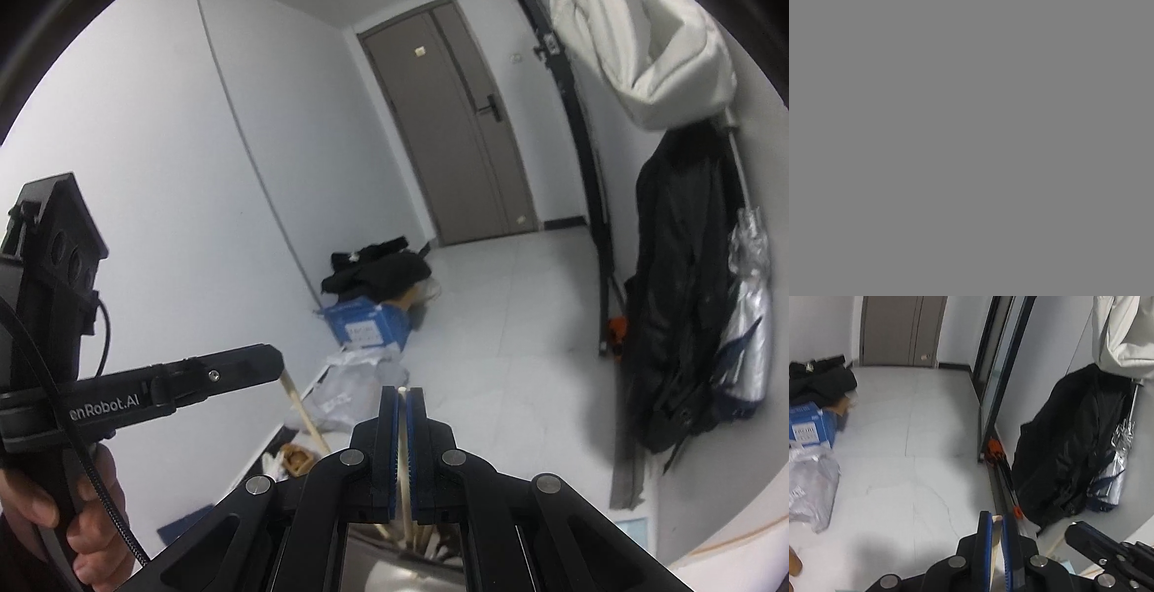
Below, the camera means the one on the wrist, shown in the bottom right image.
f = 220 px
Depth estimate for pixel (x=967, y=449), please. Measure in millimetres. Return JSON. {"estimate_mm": 1242}
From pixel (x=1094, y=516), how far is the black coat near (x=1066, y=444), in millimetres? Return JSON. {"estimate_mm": 254}
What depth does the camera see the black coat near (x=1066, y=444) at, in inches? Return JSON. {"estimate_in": 16.6}
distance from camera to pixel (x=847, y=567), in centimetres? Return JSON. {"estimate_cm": 60.3}
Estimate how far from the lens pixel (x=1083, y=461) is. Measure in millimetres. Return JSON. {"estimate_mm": 430}
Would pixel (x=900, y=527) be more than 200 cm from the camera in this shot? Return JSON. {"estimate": false}
